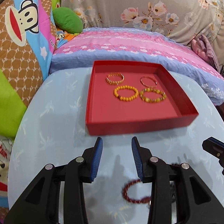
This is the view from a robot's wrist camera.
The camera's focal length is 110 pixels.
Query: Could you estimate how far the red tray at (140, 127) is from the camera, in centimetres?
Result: 18.6
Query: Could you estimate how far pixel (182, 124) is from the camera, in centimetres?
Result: 20.6
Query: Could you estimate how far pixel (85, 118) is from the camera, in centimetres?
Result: 17.0
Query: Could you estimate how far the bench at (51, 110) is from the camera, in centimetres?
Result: 24.2
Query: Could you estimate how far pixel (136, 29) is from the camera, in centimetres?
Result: 85.0
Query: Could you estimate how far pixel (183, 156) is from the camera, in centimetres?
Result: 17.4
